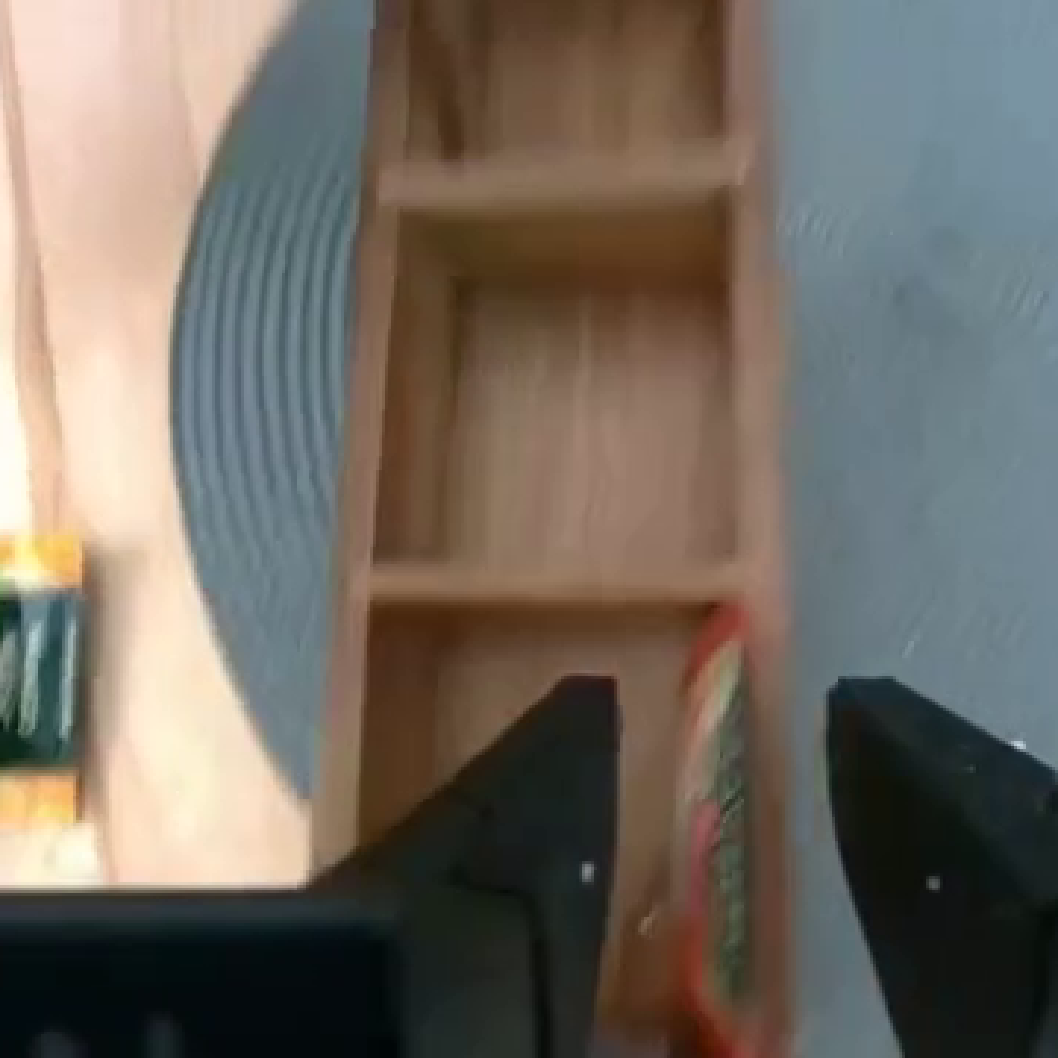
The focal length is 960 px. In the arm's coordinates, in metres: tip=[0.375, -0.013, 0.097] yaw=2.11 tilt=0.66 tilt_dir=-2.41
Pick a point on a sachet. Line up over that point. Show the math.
Sachet: at (712, 792)
Going straight down, the gripper lands at: (739, 732)
Gap right in the picture ≈ -0.004 m
Gap up in the picture ≈ -0.009 m
Picture right, in the arm's axes = (cos(yaw), sin(yaw)) = (cos(2.11), sin(2.11)) = (-0.513, 0.858)
Picture up, in the arm's axes = (-sin(yaw), cos(yaw)) = (-0.858, -0.513)
Move = gap right * picture right + gap up * picture up = -0.004 * (-0.513, 0.858) + (-0.009) * (-0.858, -0.513) = (0.010, 0.001) m
Target = tip + move = (0.375, -0.013) + (0.010, 0.001) = (0.385, -0.012) m
Length of the move = sqrt(0.010^2 + 0.001^2) = 0.010 m
Lined up before moving (within 0.02 m)? 0.010 < 0.02, so yes
